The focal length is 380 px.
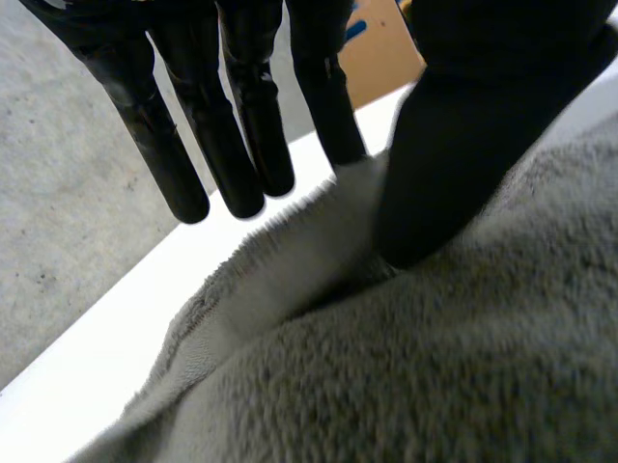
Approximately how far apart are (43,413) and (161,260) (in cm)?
25.0

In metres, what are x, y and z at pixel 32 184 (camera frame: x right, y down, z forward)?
(-0.400, -0.072, 0.541)

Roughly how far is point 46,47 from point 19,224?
11.58 inches

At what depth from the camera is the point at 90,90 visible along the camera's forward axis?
63.5 cm

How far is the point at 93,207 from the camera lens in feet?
1.965

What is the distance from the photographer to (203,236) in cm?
55.1

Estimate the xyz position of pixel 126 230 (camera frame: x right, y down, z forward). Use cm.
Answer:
(-30.7, -0.8, 63.3)

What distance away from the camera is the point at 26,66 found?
1.865 ft

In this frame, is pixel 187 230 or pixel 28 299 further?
pixel 187 230

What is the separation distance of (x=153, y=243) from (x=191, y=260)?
0.213 meters

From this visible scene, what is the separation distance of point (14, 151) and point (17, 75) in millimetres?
122

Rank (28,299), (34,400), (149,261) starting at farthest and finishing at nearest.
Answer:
(149,261)
(28,299)
(34,400)

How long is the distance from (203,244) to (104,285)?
7.74 inches

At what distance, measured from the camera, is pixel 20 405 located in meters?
0.399

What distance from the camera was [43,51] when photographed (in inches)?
23.31

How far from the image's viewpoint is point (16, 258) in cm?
50.9

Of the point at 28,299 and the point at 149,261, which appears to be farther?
the point at 149,261

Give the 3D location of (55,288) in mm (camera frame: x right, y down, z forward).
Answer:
(-363, 77, 536)

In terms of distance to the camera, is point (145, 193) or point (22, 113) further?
point (145, 193)

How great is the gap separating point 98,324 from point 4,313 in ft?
0.420

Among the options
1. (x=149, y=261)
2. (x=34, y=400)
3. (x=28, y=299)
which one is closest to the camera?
(x=34, y=400)

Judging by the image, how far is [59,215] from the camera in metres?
0.560

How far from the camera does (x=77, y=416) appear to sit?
0.315 meters
